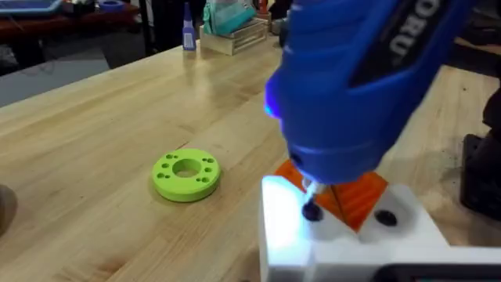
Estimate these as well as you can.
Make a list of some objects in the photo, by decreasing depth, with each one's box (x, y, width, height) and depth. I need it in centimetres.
1. wooden crate: [200, 18, 68, 38], 84.4 cm
2. blue glue bottle: [182, 2, 14, 49], 76.0 cm
3. teal plastic package: [204, 0, 52, 35], 69.8 cm
4. green plastic disc: [152, 149, 69, 53], 39.7 cm

